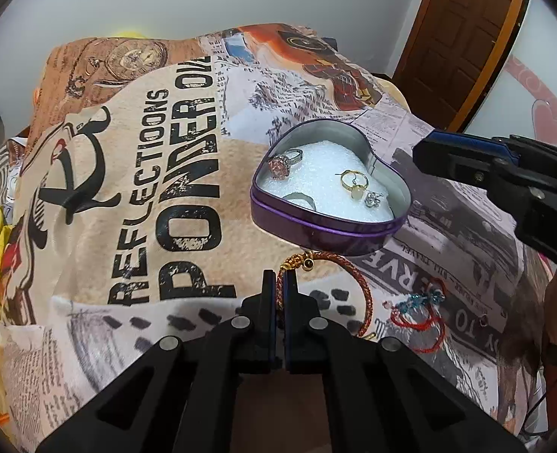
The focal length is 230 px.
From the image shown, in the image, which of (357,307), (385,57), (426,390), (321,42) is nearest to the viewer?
(426,390)

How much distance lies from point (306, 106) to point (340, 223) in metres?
0.153

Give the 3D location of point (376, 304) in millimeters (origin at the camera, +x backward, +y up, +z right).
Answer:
(-122, -46, 57)

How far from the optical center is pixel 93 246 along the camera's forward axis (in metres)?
0.103

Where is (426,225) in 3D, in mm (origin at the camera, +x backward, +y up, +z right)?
(-153, 0, 114)

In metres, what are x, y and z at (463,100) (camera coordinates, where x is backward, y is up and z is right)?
(-1.085, 0.900, 1.339)

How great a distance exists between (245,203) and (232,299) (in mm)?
64

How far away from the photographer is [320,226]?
0.123 m

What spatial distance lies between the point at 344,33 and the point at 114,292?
184.7cm

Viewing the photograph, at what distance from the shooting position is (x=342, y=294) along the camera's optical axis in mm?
126

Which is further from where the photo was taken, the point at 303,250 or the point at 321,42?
the point at 321,42

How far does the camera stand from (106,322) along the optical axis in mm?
75

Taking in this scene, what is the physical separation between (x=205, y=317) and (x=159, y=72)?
0.824 feet

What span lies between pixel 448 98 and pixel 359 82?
1.613 meters

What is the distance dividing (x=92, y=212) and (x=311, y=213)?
13.5cm

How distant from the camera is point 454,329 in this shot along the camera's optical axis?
4.32 inches

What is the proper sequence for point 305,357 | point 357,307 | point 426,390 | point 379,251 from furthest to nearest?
1. point 379,251
2. point 357,307
3. point 305,357
4. point 426,390

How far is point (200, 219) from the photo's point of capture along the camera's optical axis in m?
0.132

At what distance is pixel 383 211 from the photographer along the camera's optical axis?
133 mm

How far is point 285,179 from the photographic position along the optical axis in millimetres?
143

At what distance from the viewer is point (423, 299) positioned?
122 mm

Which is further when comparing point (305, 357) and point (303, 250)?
point (303, 250)

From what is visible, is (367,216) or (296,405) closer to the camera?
(296,405)
